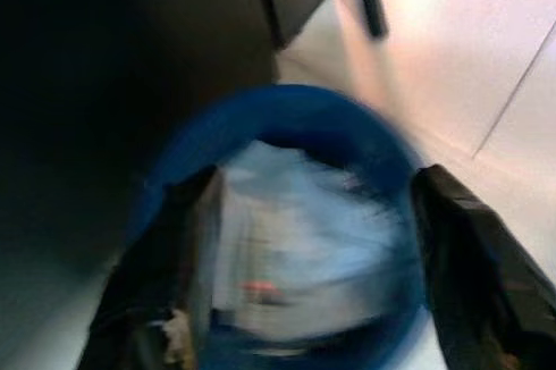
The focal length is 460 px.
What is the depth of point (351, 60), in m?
0.757
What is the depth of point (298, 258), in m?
0.519
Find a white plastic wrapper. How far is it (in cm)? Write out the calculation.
Pixel: (305, 267)
Edge pixels: (301, 342), (315, 162)
Apparent size = sqrt((315 - 301)^2 + (342 - 162)^2) = 181 px
True size ≈ 19.9 cm
Depth = focal length * true size / apparent size = 460 * 19.9 / 181 = 50.6 cm
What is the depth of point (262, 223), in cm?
52.5
